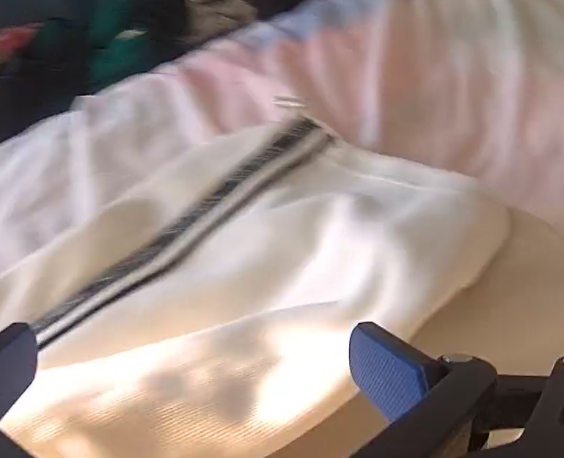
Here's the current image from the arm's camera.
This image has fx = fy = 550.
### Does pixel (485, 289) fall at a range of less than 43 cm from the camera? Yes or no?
Yes

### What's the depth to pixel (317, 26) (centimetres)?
Approximately 56.3 cm

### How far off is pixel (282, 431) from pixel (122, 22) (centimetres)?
Approximately 110.2 cm

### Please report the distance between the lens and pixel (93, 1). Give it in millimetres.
Approximately 1411 mm

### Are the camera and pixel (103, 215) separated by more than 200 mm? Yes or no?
Yes

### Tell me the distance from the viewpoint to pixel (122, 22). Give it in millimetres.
Approximately 1092 mm

